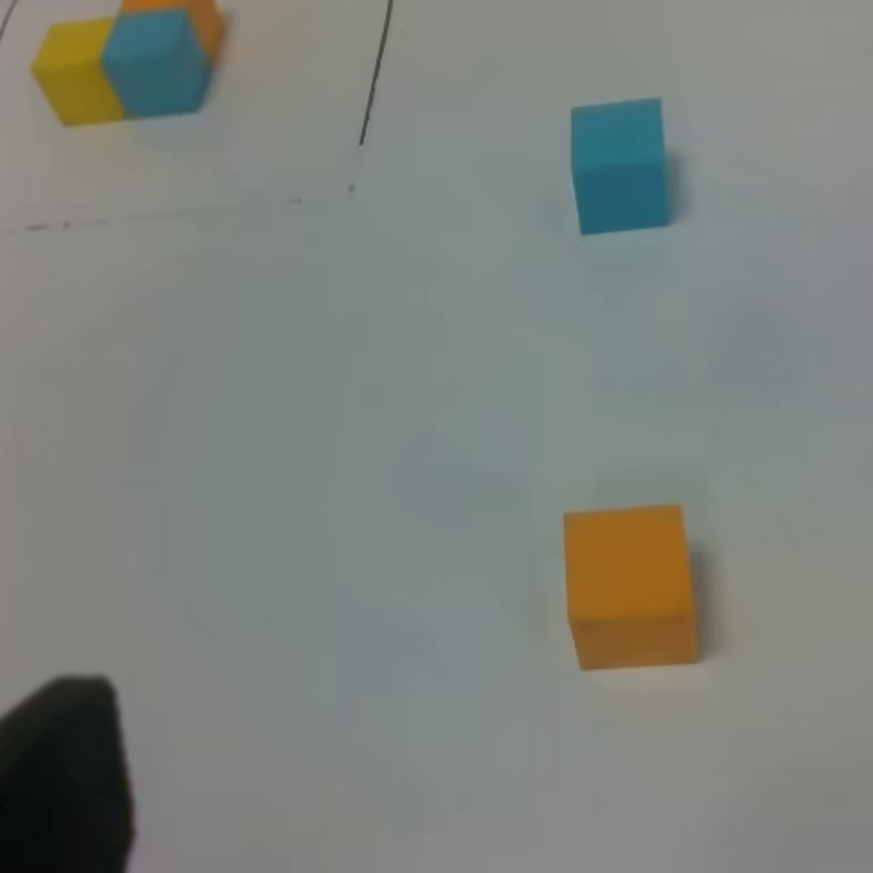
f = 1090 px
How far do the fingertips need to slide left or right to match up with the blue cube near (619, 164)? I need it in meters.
Right by 0.061 m

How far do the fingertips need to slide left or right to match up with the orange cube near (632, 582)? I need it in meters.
Right by 0.049 m

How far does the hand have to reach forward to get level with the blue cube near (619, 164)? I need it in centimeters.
37.9 cm

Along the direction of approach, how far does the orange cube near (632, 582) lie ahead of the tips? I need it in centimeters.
21.1 cm

